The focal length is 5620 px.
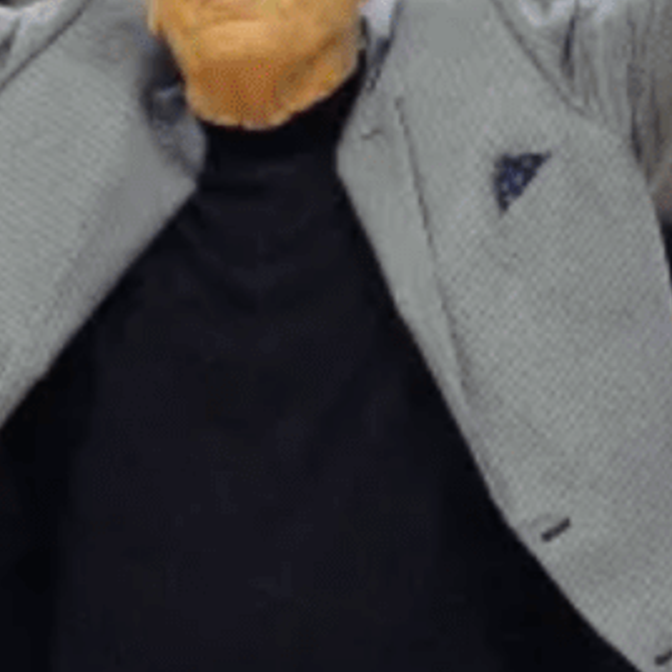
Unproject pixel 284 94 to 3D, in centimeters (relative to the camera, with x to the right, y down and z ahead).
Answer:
(-5, -22, 500)

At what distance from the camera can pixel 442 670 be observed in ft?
15.9

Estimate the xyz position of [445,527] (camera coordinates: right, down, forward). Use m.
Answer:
(0.09, 0.17, 4.85)

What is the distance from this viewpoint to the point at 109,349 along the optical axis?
4.96 m

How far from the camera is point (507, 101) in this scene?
4960mm

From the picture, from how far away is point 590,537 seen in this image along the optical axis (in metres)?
4.78

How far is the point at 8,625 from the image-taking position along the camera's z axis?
5.08m

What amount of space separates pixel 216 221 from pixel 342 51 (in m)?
0.19

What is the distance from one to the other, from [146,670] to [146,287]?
35 cm

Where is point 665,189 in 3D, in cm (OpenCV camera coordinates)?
(72, -32, 1224)

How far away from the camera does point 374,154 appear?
16.2 ft

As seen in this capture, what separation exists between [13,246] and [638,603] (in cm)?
65

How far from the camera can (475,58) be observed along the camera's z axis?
500cm

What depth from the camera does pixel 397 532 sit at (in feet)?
15.9

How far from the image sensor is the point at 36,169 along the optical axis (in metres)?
5.03

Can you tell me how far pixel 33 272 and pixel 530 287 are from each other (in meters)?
0.44

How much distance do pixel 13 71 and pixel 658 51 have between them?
61 cm

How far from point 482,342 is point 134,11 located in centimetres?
55
